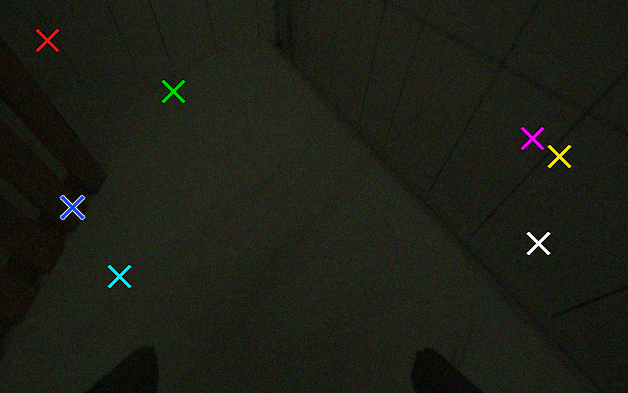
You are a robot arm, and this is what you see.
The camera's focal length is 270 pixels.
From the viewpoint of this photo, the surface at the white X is 0.247 m away.
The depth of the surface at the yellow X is 0.219 m.
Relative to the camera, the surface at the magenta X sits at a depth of 0.229 m.
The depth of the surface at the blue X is 0.199 m.
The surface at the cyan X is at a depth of 0.186 m.
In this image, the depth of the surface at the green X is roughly 0.354 m.
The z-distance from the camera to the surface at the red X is 0.314 m.
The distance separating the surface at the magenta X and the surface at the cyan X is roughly 0.336 m.
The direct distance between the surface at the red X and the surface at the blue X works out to 0.269 m.
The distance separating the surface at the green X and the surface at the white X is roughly 0.436 m.
